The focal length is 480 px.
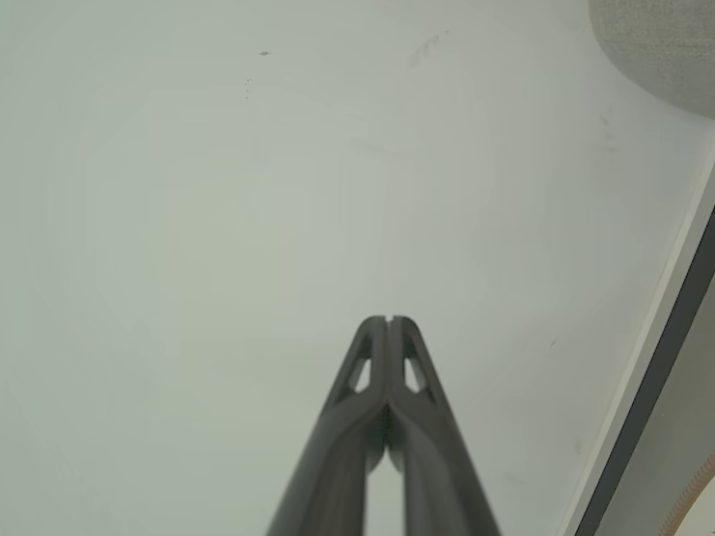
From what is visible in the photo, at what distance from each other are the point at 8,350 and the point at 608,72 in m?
0.82

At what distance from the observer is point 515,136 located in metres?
0.53

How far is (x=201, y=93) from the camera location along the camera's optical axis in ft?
1.69

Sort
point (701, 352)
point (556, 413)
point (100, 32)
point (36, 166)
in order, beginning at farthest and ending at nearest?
point (556, 413), point (701, 352), point (36, 166), point (100, 32)

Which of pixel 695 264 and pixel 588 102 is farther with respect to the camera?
pixel 695 264

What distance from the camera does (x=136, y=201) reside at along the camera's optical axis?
0.56 m

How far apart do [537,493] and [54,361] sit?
0.78 meters

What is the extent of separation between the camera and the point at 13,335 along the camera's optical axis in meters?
0.64

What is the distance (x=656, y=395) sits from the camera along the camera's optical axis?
0.69 meters

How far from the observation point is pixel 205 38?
1.624ft

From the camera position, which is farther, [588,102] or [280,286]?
[280,286]

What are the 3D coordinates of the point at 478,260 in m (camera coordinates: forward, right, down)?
(0.595, 0.152, -0.009)

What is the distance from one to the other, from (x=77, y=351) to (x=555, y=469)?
0.75m

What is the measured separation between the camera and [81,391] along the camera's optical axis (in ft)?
2.23

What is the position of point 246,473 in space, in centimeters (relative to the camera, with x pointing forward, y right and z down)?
(75.0, -18.0, 33.1)

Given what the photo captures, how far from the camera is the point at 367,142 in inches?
21.06

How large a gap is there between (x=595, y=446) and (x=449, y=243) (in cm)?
45.4

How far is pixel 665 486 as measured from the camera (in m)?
0.65

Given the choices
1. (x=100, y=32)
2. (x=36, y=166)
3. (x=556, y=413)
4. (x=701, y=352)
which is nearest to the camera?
(x=100, y=32)

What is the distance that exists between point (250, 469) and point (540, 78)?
2.250ft

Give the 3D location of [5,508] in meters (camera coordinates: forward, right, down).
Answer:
(0.773, -0.582, 0.397)

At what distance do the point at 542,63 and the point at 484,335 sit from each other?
0.34m

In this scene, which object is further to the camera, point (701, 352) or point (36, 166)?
point (701, 352)
